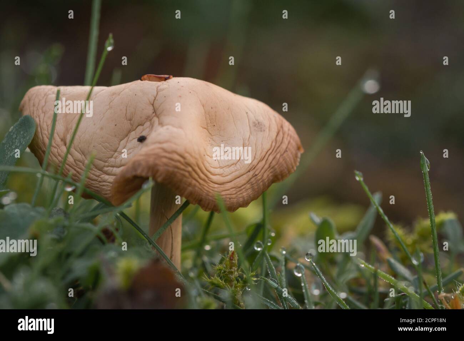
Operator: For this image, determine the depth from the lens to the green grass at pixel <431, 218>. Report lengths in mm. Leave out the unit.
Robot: 112
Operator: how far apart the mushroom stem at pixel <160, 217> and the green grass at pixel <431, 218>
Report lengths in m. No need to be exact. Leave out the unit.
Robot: 0.05
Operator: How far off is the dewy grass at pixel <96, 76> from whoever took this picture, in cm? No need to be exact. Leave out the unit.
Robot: 12
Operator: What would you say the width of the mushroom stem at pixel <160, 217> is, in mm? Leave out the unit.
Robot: 6
